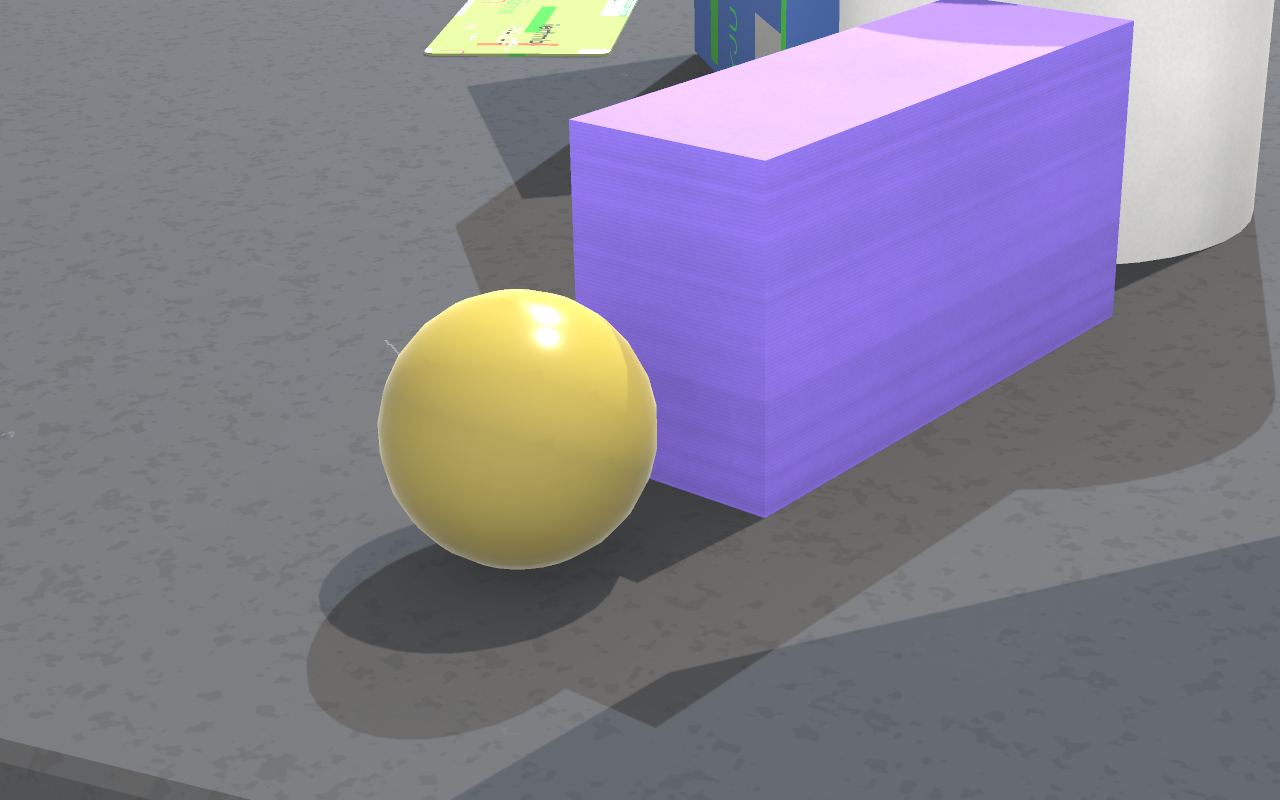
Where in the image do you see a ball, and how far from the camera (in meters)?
[517, 429], 0.271 meters

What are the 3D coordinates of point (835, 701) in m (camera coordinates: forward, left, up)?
(0.259, -0.025, -0.038)

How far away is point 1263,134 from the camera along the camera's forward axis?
49.3 centimetres

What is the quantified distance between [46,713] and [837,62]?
164 mm

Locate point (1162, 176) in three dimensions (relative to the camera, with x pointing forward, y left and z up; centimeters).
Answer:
(40.4, -10.4, 4.4)

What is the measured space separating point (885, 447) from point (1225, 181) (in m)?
0.127

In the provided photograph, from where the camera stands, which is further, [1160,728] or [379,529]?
[379,529]

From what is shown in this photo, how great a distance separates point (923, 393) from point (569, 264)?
0.345 feet

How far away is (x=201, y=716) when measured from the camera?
259mm

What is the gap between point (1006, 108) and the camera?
0.334m

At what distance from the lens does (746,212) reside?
0.955 feet

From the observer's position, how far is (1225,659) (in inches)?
10.50

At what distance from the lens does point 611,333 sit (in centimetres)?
28.5

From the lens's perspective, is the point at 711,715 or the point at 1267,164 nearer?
the point at 711,715

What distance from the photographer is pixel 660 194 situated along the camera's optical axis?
30.1 cm

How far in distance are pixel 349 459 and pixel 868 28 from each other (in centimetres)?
11.9

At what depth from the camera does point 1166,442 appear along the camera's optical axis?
0.330m

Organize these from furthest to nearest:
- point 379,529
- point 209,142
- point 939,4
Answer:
point 209,142, point 939,4, point 379,529
